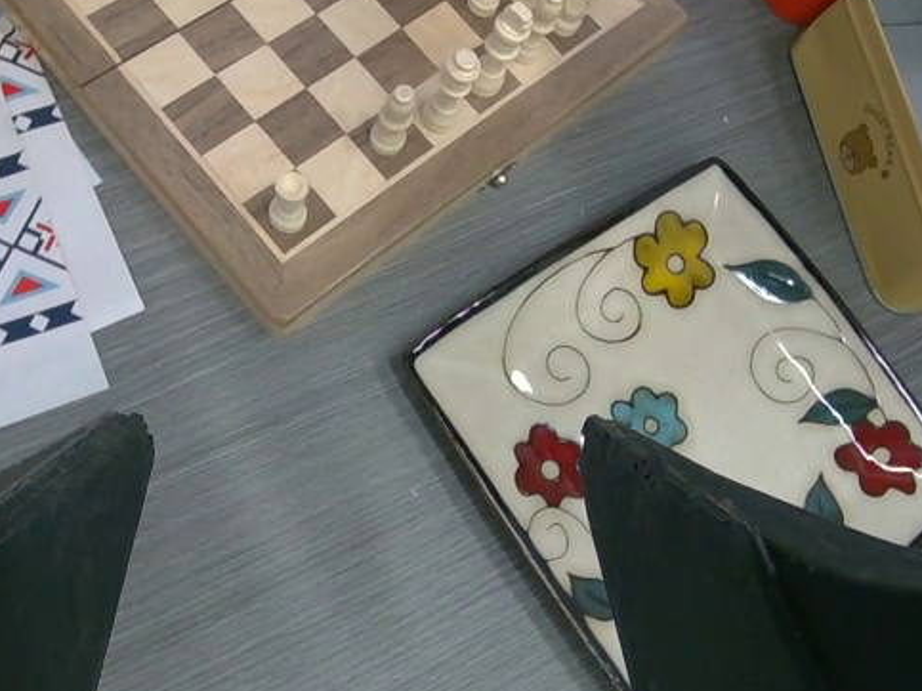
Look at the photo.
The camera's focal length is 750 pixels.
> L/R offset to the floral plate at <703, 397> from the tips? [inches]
6.4 inches right to line up with the floral plate at <703, 397>.
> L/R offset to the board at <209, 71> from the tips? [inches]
2.9 inches left to line up with the board at <209, 71>.
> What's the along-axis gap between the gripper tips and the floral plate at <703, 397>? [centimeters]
Roughly 12.9 centimeters.
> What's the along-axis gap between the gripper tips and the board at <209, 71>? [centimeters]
About 23.9 centimeters along the axis.
